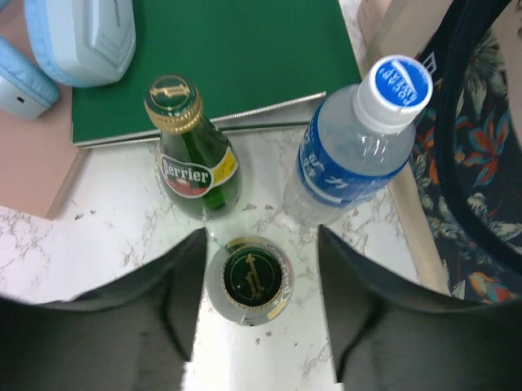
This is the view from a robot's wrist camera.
Query: gap between jaw tips and the bottle cap near (173, 99)? Answer in a sentence.
Result: The Euclidean distance from the gripper fingertips to the bottle cap near (173, 99) is 3.1 in.
Query: Could you estimate how far the green book is from the camera? Answer in a sentence.
Result: Seen from the camera, the green book lies at a depth of 12.3 in.
Query: how far sideways is the green book from the tool tip
Answer in a sentence.
Result: The sideways correction needed to align the end effector with the green book is 0.2 in to the right.
